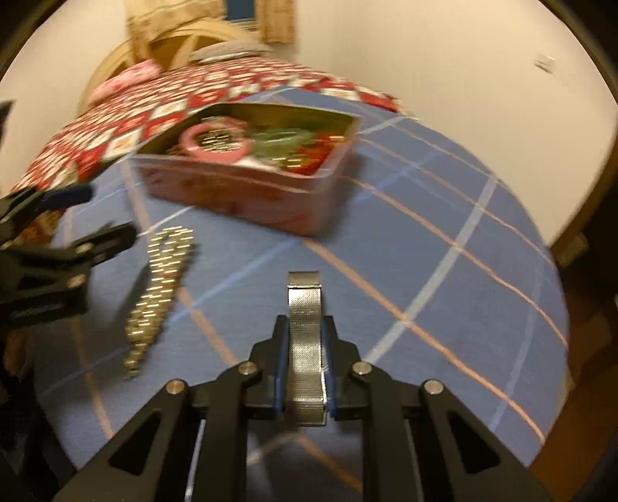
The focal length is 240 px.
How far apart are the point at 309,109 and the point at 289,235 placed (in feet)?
0.543

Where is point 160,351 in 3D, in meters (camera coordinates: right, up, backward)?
(-0.083, -0.052, -0.115)

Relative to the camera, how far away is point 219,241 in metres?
0.167

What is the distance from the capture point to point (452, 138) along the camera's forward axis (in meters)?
1.062

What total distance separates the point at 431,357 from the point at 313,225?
11.5cm

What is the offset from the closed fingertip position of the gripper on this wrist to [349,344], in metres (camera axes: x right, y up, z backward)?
(0.019, 0.002, 0.035)

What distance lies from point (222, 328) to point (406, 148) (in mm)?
303

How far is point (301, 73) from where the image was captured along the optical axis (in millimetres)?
599

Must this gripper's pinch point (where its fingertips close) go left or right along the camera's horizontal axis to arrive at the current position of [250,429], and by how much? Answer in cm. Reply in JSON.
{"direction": "left", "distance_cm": 2.6}

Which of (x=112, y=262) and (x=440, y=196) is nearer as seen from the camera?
(x=112, y=262)

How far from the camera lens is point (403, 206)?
0.196m

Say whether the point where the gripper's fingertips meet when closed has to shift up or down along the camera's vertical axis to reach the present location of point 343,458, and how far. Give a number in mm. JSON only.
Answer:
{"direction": "down", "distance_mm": 57}

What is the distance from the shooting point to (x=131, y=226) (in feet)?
0.410

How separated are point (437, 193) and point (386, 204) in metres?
0.071

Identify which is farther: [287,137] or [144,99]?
[144,99]

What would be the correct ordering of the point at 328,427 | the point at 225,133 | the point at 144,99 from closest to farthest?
the point at 328,427 → the point at 225,133 → the point at 144,99

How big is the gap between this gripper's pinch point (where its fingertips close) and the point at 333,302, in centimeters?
2.4

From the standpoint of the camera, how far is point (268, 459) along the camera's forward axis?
0.082m

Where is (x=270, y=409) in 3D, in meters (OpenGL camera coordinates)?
(-0.010, -0.046, -0.063)

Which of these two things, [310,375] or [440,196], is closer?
[310,375]

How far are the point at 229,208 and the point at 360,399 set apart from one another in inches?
6.23

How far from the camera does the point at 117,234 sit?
0.381ft

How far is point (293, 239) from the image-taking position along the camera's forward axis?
16.9 centimetres

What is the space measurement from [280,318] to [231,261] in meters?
0.062

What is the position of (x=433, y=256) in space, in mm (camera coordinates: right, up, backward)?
(101, 5, -161)

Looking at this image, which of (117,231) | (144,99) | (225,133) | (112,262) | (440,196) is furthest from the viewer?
(144,99)

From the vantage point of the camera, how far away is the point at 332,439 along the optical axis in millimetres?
90
